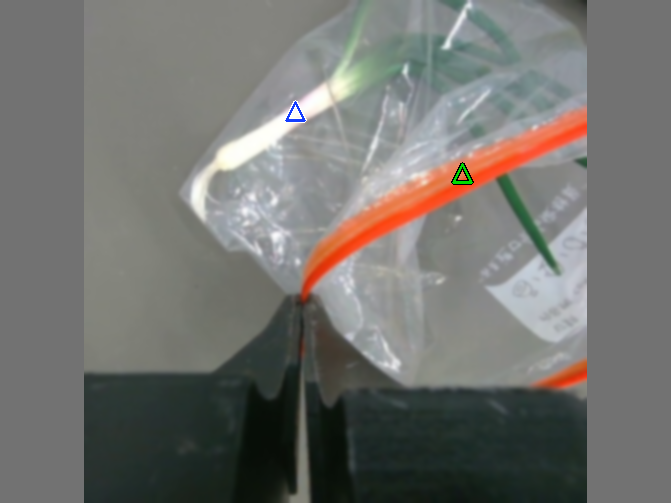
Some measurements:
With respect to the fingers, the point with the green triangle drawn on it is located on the right.
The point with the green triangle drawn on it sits 4.8 inches from the camera.
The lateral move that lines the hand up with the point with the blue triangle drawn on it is 0.2 inches to the left.
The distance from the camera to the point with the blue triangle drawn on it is 10.5 inches.
